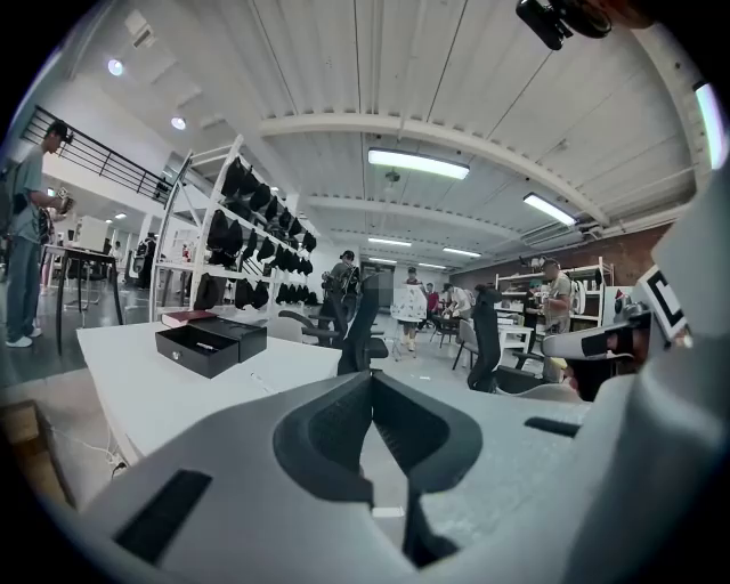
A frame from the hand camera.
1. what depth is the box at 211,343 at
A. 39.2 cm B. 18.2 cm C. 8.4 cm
A. 39.2 cm
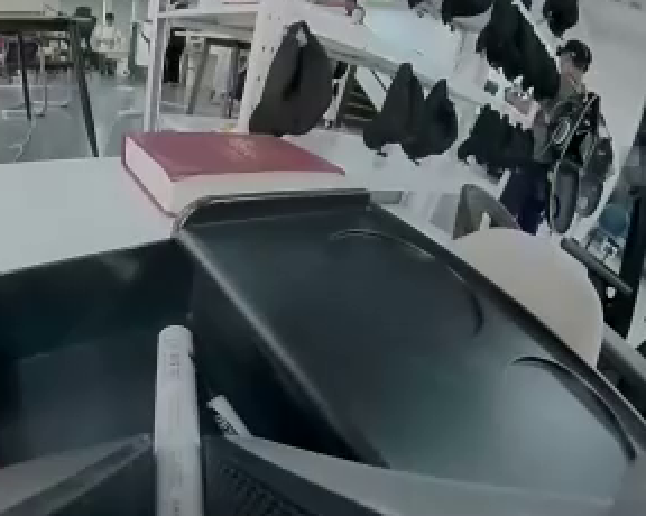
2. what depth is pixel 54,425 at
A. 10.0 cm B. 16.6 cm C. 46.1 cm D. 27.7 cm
A. 10.0 cm
